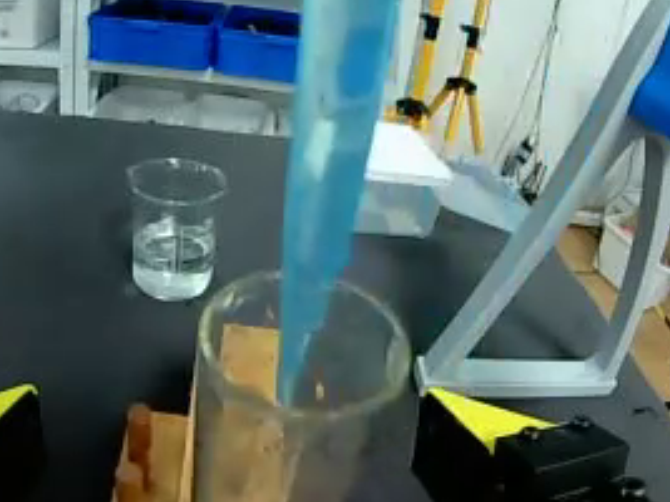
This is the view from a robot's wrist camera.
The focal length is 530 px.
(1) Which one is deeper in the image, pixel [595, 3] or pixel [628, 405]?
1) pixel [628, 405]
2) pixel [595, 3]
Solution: 2) pixel [595, 3]
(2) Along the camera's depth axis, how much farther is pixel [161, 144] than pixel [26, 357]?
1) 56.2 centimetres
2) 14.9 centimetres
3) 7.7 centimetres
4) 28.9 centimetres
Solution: 4) 28.9 centimetres
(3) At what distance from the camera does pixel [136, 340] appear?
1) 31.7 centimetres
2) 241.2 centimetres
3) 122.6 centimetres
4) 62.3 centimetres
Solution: 1) 31.7 centimetres
